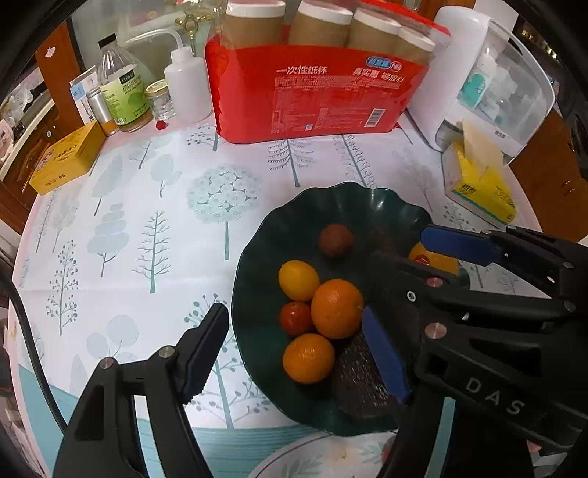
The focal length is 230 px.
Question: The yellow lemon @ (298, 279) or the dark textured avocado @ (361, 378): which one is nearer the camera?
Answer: The dark textured avocado

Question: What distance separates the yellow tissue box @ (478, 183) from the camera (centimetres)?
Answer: 23.0 cm

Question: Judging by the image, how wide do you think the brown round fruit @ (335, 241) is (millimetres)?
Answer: 32 mm

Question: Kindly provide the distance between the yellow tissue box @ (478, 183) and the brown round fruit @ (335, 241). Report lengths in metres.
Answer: 0.244 m

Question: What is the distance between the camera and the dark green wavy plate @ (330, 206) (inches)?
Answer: 8.9 in

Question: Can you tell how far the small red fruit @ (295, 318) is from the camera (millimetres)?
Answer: 170 mm

